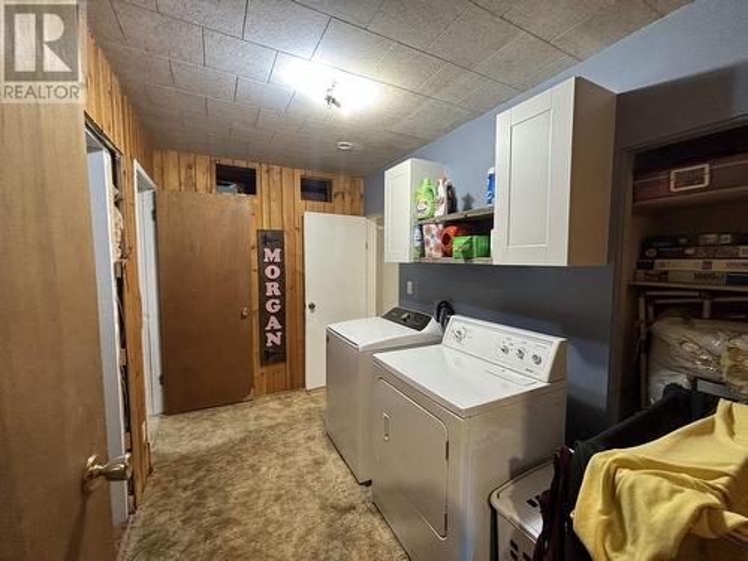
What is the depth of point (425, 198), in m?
2.188
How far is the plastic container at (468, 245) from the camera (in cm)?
181.2
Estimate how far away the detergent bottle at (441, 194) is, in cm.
203.9
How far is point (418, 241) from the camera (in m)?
2.254
